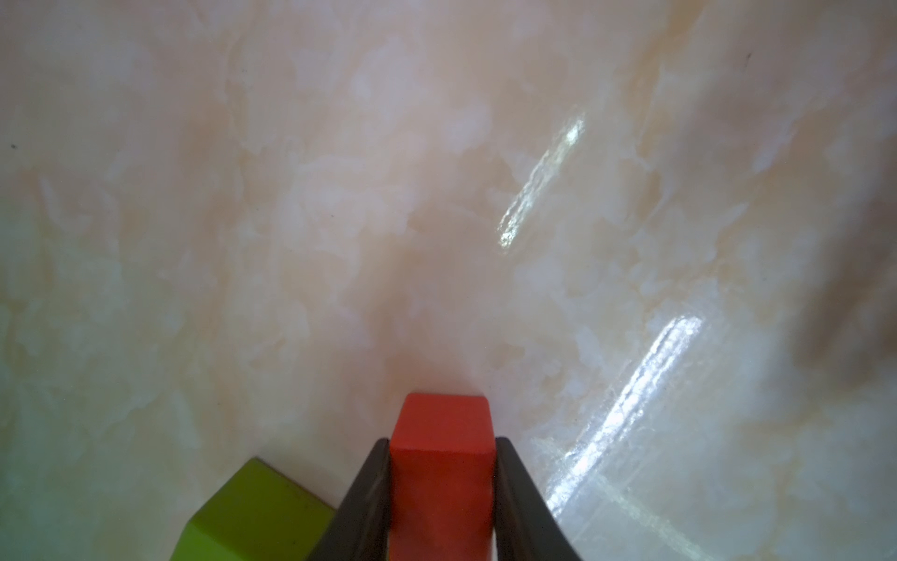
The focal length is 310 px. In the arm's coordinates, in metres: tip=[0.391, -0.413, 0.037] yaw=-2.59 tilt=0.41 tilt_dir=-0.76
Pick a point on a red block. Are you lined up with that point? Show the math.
Red block: at (438, 427)
Where the gripper would land: (443, 452)
Error right in the picture ≈ -0.001 m
Error up in the picture ≈ 0.010 m
Picture right, in the arm's axes = (cos(yaw), sin(yaw)) = (cos(-2.59), sin(-2.59)) = (-0.852, -0.524)
Picture up, in the arm's axes = (-sin(yaw), cos(yaw)) = (0.524, -0.852)
Move = error right × picture right + error up × picture up = -0.001 × (-0.852, -0.524) + 0.010 × (0.524, -0.852) = (0.006, -0.008) m
New position = tip + move = (0.391, -0.413) + (0.006, -0.008) = (0.397, -0.421) m
Distance to move = √(0.006² + (-0.008)²) = 0.010 m
Lined up (within 0.02 m)? 0.010 < 0.02, so yes
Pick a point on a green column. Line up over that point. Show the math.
Green column: at (251, 515)
Where the gripper would land: (443, 452)
Error right in the picture ≈ -0.065 m
Error up in the picture ≈ -0.025 m
Picture right, in the arm's axes = (cos(yaw), sin(yaw)) = (cos(-2.59), sin(-2.59)) = (-0.852, -0.524)
Picture up, in the arm's axes = (-sin(yaw), cos(yaw)) = (0.524, -0.852)
Move = error right × picture right + error up × picture up = -0.065 × (-0.852, -0.524) + (-0.025) × (0.524, -0.852) = (0.042, 0.055) m
New position = tip + move = (0.391, -0.413) + (0.042, 0.055) = (0.433, -0.358) m
Distance to move = √(0.042² + 0.055²) = 0.069 m
Lined up before moving (within 0.02 m)? 0.069 ≥ 0.02, so no
